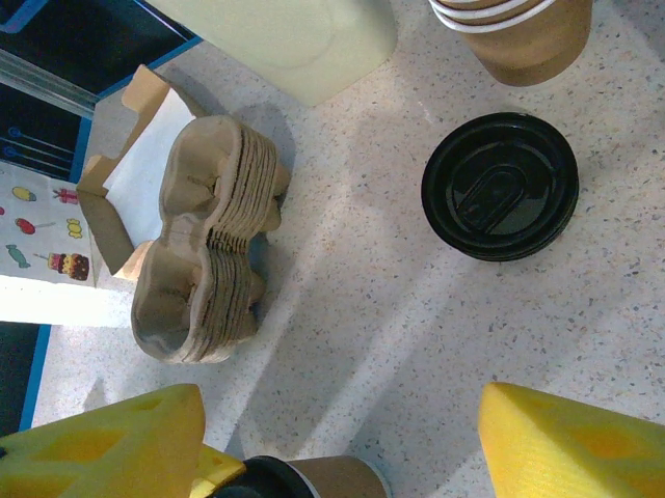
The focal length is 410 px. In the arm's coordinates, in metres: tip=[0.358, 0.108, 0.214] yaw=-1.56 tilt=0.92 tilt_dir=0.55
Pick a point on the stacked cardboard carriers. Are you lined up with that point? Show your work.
Stacked cardboard carriers: at (208, 249)
Where the gripper would land, going straight down: (523, 383)
Offset right in the image ≈ -0.209 m
Offset up in the image ≈ 0.105 m
Image right, in the arm's axes = (cos(yaw), sin(yaw)) = (cos(-1.56), sin(-1.56)) = (0.011, -1.000)
Image up, in the arm's axes = (-sin(yaw), cos(yaw)) = (1.000, 0.011)
Move = offset right * image right + offset up * image up = -0.209 * (0.011, -1.000) + 0.105 * (1.000, 0.011) = (0.103, 0.210) m
Goal = tip + move = (0.358, 0.108) + (0.103, 0.210) = (0.461, 0.318) m
Length of the move = sqrt(0.103^2 + 0.210^2) = 0.234 m
Lined up (within 0.02 m)? 0.234 >= 0.02, so no
